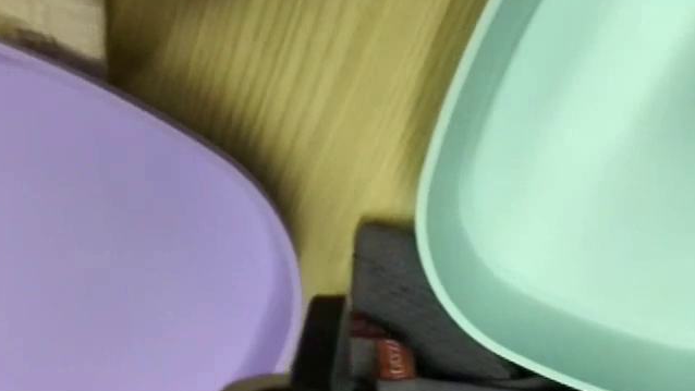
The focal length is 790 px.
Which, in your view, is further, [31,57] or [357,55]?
[357,55]

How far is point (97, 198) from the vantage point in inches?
12.11

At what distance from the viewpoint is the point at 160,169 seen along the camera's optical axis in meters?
0.301

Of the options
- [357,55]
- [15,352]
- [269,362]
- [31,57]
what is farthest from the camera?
[15,352]

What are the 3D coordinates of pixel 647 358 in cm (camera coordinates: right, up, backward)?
(11.9, -6.5, -30.4)

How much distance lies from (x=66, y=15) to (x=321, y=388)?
0.557 ft

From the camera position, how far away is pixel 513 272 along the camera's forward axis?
304 mm

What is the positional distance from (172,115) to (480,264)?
127 millimetres

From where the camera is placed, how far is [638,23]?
0.267 m

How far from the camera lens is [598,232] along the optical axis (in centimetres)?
29.5

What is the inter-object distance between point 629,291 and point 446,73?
112 mm

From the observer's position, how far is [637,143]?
0.281 m

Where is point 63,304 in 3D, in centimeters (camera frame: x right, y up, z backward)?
(-11.2, -4.4, -32.5)

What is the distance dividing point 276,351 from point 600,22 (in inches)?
6.52

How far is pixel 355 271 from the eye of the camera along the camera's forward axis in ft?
1.004

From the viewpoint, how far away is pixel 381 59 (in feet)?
0.926

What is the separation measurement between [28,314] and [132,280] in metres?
0.046

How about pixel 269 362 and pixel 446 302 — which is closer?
pixel 446 302

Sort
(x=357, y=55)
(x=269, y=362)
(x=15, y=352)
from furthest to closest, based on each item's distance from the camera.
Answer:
(x=15, y=352)
(x=269, y=362)
(x=357, y=55)

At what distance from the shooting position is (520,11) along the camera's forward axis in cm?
26.1

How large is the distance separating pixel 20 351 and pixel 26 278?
3.4cm

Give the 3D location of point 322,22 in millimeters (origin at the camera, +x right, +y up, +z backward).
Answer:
(-8, 60, -280)

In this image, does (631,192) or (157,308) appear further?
(157,308)
